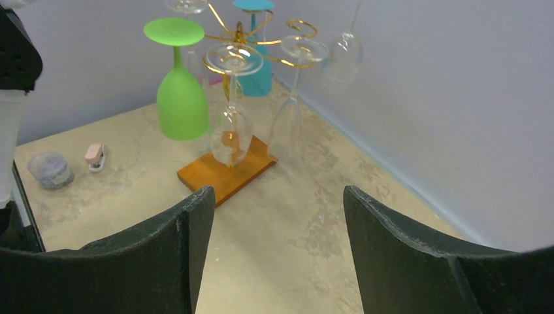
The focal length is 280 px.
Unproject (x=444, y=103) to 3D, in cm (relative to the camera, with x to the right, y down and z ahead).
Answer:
(33.8, -12.3, 58.9)

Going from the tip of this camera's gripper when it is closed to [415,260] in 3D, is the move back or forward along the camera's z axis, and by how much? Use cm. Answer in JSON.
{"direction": "back", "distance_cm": 7.9}

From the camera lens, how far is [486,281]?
0.165 ft

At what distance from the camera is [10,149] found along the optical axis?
0.369 metres

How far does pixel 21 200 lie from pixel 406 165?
0.851 m

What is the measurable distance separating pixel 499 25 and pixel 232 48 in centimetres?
44.8

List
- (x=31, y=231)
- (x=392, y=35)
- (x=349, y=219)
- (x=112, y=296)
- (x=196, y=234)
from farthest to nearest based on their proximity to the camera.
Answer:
(x=392, y=35) → (x=31, y=231) → (x=349, y=219) → (x=196, y=234) → (x=112, y=296)

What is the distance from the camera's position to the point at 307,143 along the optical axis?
30.37 inches

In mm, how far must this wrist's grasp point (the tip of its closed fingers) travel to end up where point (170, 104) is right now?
344

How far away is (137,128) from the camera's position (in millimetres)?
719

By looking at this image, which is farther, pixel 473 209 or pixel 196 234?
pixel 473 209

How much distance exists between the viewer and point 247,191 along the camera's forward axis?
2.108ft

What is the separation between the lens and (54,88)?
0.635 m

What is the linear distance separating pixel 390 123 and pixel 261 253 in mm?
442

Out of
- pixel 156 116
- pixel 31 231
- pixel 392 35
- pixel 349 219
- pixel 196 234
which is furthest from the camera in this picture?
pixel 156 116

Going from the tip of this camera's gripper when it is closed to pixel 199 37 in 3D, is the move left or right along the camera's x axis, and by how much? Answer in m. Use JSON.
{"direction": "left", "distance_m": 0.109}

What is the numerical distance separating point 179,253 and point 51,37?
70.7 centimetres

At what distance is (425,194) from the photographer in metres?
0.707

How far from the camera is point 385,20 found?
0.608 meters

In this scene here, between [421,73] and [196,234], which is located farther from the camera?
[421,73]

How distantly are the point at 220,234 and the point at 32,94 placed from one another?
0.520 meters

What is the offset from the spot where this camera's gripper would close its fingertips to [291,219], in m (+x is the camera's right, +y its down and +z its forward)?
(0.020, 0.109, 0.461)

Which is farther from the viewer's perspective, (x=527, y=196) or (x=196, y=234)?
(x=527, y=196)

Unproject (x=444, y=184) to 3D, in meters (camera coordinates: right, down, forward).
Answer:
(0.383, 0.053, 0.666)

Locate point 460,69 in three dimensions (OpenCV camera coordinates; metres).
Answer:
(0.342, -0.177, 0.537)

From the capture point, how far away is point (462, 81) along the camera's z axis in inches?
21.45

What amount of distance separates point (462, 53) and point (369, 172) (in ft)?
1.085
